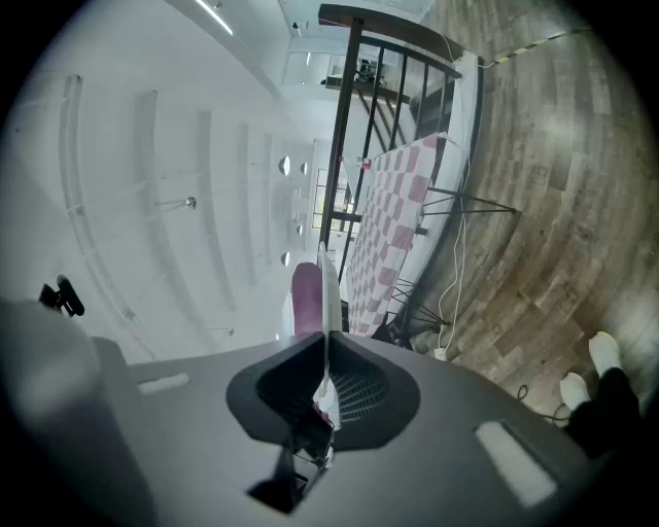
**Depth reading at the spot at column 255, row 367 in centimetres? Just the number.**
6.0

**Give me the depth of the spot at column 408, row 167. (in centimetres) Just the number.**
47.8

**Tell me the distance from the viewpoint to the spot at column 442, row 342. (in centimetres) Just the number.**
102.3

**Does the spot at column 449, row 283 fall at a range of less than 200 cm from the camera? Yes or no?**
Yes.

